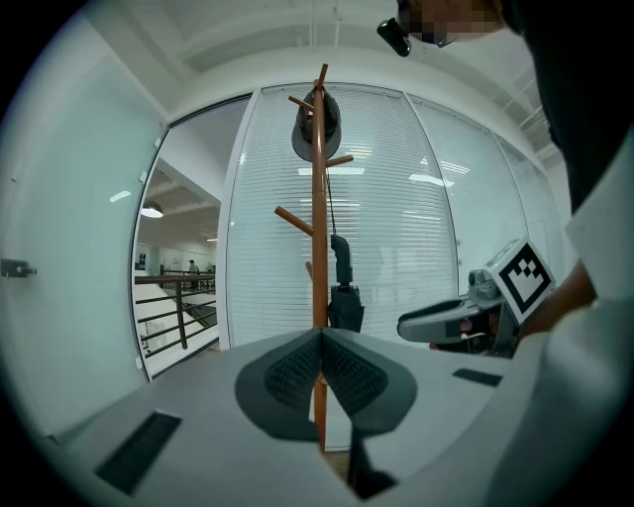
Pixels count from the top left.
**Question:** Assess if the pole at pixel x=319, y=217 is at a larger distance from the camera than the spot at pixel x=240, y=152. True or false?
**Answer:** false

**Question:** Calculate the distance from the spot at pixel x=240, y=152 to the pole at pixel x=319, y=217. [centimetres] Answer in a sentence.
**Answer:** That's roughly 70.0 cm.

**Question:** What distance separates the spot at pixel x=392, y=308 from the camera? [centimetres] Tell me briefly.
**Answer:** Depth: 56.0 cm.

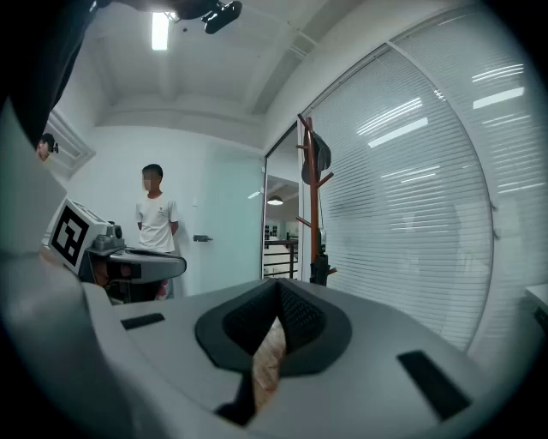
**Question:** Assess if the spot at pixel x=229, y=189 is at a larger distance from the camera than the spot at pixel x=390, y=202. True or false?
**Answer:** true

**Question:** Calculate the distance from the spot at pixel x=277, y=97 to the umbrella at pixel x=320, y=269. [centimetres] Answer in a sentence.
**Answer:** That's roughly 253.7 cm.

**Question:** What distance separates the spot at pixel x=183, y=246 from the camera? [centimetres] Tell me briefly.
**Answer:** Depth: 132.2 cm.

